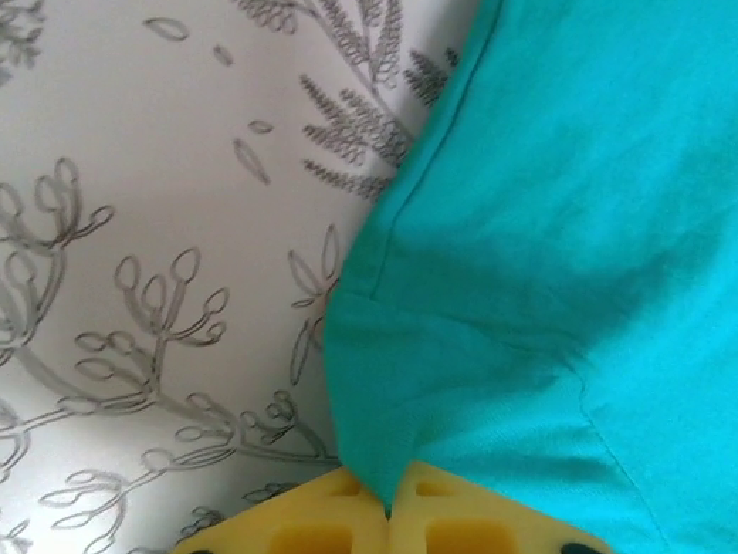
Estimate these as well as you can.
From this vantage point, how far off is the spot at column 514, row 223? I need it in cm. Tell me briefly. I'd estimate 12.0 cm.
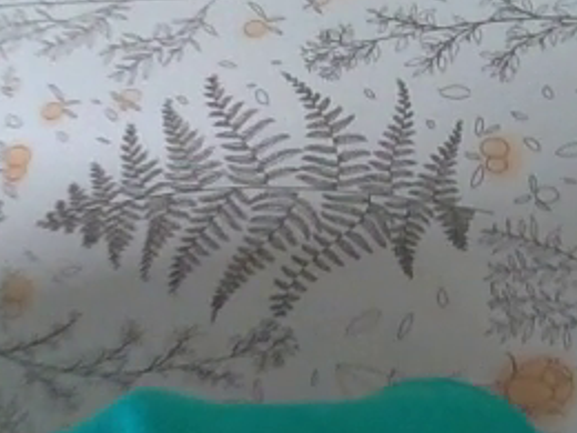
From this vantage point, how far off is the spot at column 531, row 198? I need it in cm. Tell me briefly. I'd estimate 30.3 cm.
